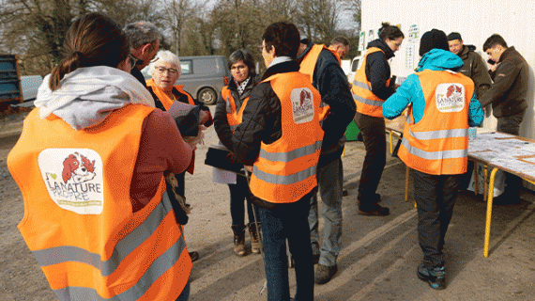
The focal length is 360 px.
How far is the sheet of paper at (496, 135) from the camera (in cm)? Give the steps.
Endpoints: (477, 135), (515, 136)
True size ≈ 43.2 cm
Apparent size = √((515 - 477)² + (136 - 135)²) = 38 px
Distance from the camera = focal length × true size / apparent size = 360 × 43.2 / 38 = 409.3 cm
